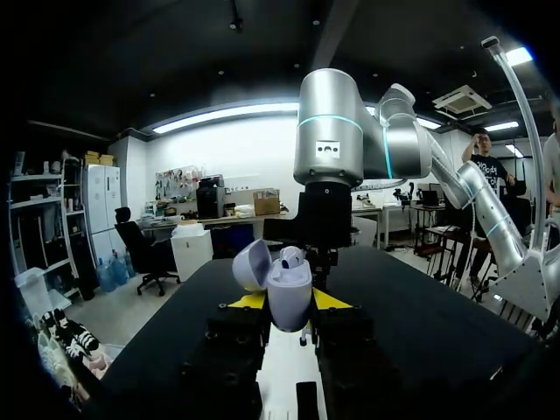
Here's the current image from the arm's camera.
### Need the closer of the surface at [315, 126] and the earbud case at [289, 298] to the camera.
The earbud case at [289, 298]

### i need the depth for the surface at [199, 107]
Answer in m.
Roughly 2.556 meters

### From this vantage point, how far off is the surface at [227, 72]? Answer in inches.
Roughly 80.8 inches

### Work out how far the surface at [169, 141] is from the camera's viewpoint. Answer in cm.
Roughly 286.5 centimeters

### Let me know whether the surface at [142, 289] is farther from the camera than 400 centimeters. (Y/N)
N

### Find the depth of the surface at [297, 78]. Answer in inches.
Roughly 93.0 inches

